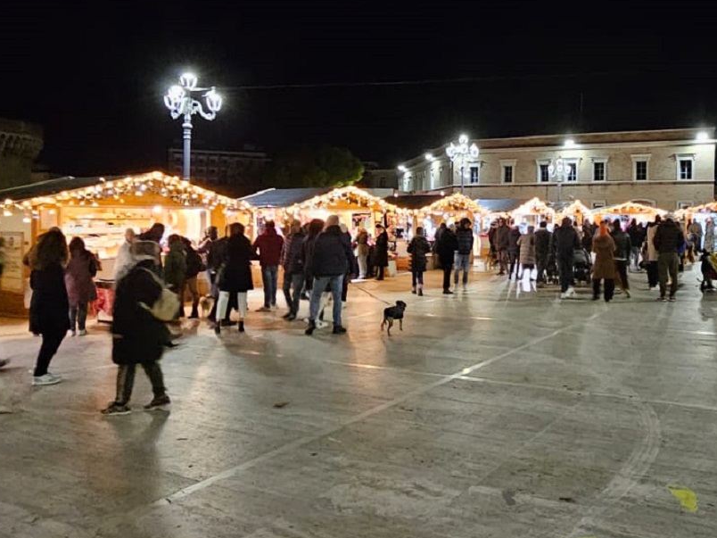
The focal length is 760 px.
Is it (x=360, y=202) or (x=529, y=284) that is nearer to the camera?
(x=529, y=284)

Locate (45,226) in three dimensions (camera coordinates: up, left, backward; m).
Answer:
(0.74, 5.39, -13.04)

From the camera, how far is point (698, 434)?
5597 millimetres

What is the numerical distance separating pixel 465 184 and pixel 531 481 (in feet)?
171

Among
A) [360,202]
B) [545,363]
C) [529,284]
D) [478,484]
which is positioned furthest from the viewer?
[360,202]

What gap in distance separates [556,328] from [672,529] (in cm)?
704

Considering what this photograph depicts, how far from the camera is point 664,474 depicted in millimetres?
4734

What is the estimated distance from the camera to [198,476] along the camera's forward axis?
4660mm

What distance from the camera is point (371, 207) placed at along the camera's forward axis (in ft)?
68.1

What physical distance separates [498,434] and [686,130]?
50.0 metres

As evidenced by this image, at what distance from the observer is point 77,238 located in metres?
10.1

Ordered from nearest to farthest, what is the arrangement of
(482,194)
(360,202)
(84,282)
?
(84,282) < (360,202) < (482,194)

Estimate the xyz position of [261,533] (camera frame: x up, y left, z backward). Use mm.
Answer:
(-1323, 485, -3835)

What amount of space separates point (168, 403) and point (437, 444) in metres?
2.38

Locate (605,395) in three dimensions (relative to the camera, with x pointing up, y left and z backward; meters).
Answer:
(-1.13, -2.20, -6.78)

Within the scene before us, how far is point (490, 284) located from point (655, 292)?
3770mm

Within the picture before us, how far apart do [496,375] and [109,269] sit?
8.52 meters

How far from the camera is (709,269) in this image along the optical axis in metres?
16.1

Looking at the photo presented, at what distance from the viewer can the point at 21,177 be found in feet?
149

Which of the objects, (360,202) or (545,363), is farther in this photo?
(360,202)

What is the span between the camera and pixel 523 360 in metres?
8.44

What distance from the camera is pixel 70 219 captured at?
13665mm

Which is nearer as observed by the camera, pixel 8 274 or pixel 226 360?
pixel 226 360
